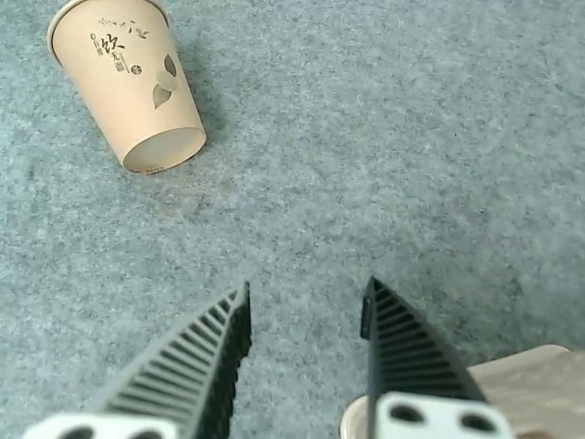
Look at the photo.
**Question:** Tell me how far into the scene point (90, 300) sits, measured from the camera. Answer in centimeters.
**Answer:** Point (90, 300) sits about 24.5 centimeters away.

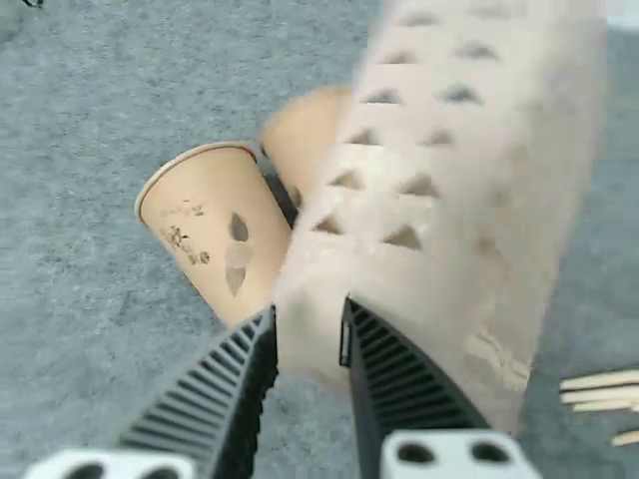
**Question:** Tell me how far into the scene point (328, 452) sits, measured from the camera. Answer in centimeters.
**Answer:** Point (328, 452) sits about 20.9 centimeters away.

